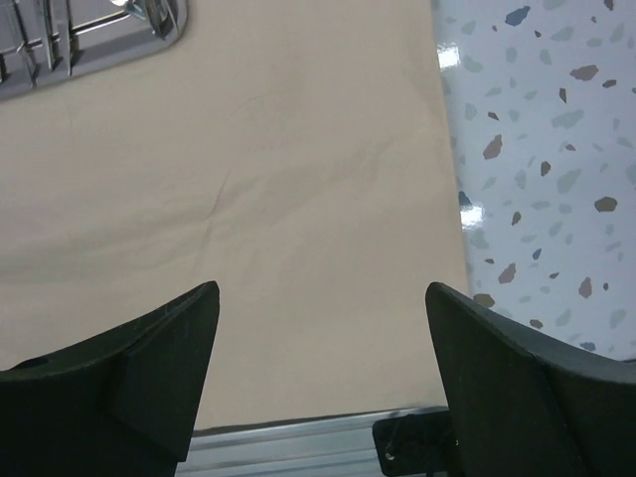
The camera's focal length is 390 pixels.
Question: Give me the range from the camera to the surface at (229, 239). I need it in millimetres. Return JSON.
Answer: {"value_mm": 382}

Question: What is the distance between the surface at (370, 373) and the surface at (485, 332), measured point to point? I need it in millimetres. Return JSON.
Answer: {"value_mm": 336}

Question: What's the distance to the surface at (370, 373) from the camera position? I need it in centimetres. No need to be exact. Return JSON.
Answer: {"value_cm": 41}

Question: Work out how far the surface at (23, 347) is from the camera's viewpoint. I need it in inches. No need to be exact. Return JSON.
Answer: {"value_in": 17}

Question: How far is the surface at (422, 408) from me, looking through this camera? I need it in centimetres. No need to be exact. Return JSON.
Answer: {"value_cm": 42}

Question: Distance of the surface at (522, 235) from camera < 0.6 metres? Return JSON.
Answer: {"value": true}

